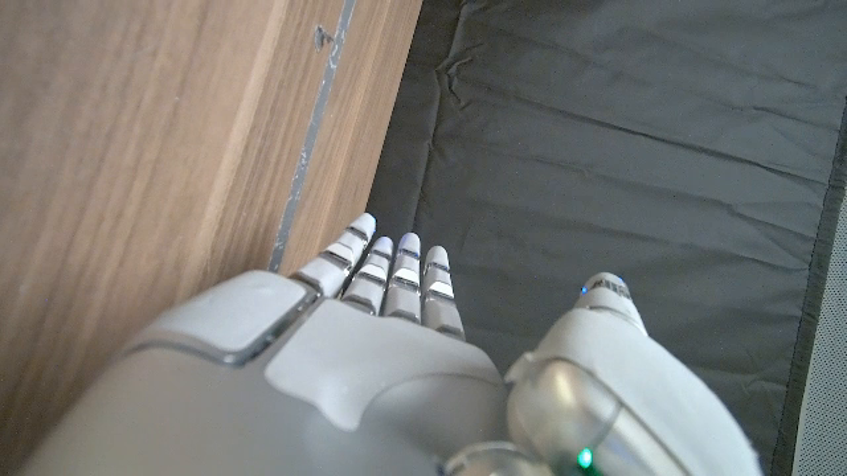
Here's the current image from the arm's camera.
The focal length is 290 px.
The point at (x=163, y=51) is 0mm above the table.
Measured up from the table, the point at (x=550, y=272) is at 333mm.
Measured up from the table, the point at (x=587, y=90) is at 320mm.
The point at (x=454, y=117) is 104mm above the table.
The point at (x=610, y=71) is 353mm above the table.
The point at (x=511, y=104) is 193mm above the table.
